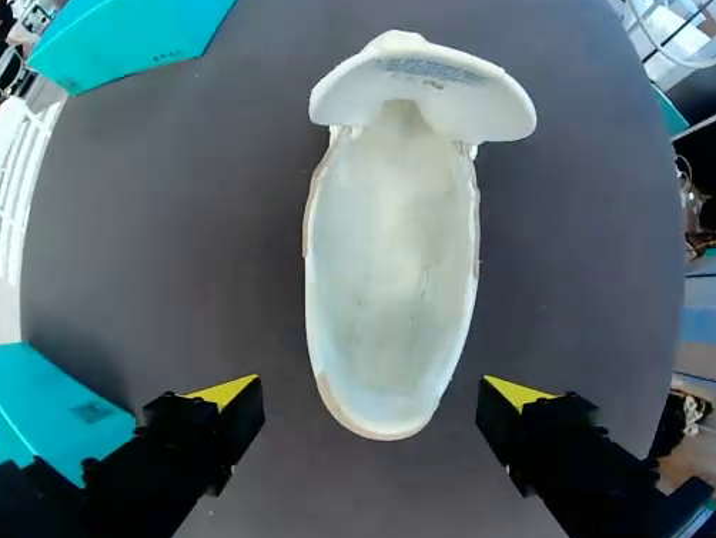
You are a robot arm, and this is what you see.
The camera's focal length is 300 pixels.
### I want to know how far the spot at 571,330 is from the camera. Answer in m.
0.222 metres, roughly.

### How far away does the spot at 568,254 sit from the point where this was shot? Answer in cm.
About 22.6 centimetres.

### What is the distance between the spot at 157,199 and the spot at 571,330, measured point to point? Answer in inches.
Best guess: 16.1 inches.

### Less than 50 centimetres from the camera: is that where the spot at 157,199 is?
yes

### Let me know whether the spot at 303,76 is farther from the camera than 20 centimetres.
yes

